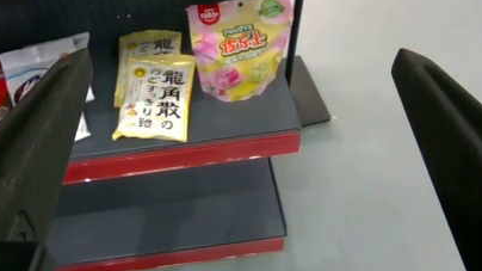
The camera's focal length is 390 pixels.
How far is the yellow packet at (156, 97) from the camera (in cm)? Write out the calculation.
Actual size ≈ 11.9 cm
Edges: (125, 94), (188, 101)
Size in the image = √((188 − 125)² + (101 − 94)²) = 63 px
Distance = focal length × actual size ÷ size in the image = 390 × 11.9 ÷ 63 = 73.7 cm
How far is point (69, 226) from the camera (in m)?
1.01
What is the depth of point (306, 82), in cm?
137.8
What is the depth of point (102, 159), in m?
0.69
